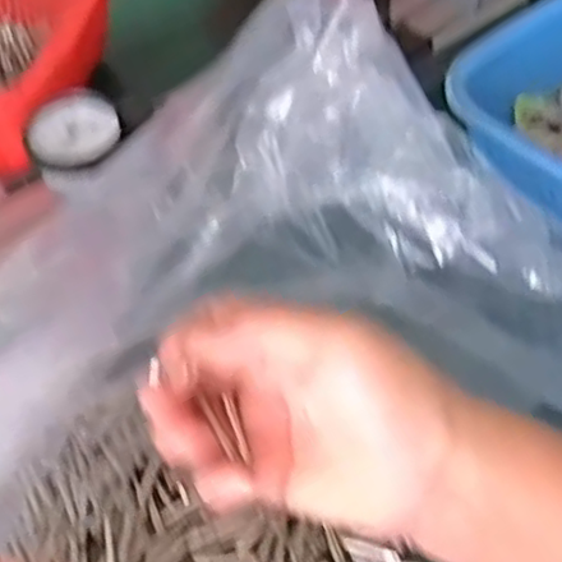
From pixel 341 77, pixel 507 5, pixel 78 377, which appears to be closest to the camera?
pixel 341 77

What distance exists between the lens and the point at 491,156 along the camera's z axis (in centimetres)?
45.2

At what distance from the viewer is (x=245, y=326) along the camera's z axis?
0.952ft

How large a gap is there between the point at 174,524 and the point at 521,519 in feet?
0.541

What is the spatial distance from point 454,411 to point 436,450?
0.015m

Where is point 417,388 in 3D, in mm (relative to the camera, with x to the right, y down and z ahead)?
(48, 38, 290)

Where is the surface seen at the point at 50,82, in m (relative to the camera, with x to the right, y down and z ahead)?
(-0.140, -0.120, 0.492)

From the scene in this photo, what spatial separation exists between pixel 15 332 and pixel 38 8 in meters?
0.333

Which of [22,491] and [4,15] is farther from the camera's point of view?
[4,15]

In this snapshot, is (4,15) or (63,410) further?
(4,15)

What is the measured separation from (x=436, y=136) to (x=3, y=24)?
16.26 inches

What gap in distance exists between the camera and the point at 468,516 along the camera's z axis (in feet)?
0.968

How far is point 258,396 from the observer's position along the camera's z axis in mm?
332

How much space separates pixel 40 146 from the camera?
433 mm

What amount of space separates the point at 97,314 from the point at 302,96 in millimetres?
155

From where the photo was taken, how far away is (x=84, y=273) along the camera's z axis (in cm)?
42.7

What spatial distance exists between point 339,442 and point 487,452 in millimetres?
52

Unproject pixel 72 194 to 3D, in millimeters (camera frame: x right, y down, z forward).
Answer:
(-110, -45, 426)

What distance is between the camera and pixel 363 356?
0.288 meters

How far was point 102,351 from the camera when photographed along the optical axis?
0.424 m

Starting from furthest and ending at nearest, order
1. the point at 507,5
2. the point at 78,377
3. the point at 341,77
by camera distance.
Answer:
the point at 507,5, the point at 78,377, the point at 341,77

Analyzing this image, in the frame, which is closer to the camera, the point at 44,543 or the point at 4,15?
the point at 44,543

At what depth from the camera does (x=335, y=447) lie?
0.990 feet
